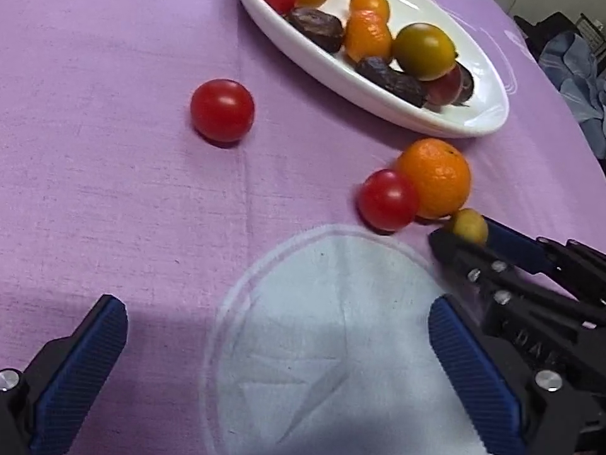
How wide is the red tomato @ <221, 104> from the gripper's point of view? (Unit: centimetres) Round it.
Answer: approximately 3 cm
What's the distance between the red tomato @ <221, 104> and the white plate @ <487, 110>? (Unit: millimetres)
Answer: approximately 230 mm
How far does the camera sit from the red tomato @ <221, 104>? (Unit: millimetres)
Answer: approximately 171 mm
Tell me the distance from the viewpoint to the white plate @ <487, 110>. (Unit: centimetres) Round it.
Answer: approximately 28 cm
